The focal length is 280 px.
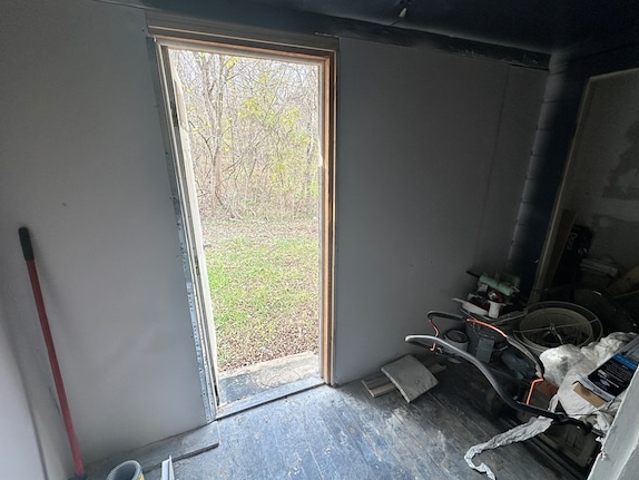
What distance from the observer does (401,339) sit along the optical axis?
2056 mm

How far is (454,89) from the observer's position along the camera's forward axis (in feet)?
5.49

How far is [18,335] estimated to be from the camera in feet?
3.61

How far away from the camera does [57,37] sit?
97 cm

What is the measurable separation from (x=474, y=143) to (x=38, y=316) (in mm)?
2429

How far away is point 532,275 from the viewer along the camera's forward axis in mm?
2200

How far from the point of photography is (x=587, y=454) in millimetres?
1311

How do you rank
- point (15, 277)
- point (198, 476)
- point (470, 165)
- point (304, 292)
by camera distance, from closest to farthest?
point (15, 277)
point (198, 476)
point (470, 165)
point (304, 292)

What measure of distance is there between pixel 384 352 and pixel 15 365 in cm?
191

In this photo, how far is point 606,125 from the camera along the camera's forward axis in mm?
1805

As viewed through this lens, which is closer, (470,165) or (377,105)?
(377,105)

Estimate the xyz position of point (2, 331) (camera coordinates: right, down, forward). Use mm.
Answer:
(-1158, 336, 1017)

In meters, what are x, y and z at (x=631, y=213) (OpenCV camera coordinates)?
(1.88, -0.16, 1.74)

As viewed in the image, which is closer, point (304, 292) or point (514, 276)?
point (514, 276)

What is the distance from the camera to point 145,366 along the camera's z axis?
138cm

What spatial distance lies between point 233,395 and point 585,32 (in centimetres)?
298

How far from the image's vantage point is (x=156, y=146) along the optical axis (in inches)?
46.2

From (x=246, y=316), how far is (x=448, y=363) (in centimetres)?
172

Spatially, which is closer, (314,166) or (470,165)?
(470,165)

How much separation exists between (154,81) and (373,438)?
203cm

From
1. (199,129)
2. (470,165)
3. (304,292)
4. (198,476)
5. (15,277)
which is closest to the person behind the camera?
(15,277)

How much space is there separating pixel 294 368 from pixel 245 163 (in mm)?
2856

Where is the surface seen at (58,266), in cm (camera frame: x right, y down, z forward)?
(-105, 11, 113)
